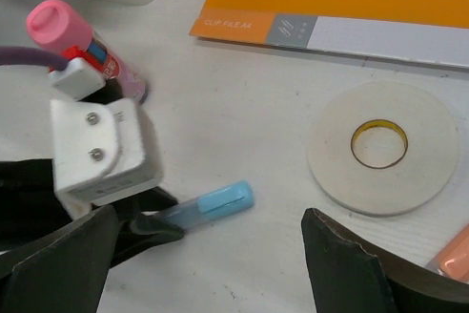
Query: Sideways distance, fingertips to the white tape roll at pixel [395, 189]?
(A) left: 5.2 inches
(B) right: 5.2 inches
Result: (B)
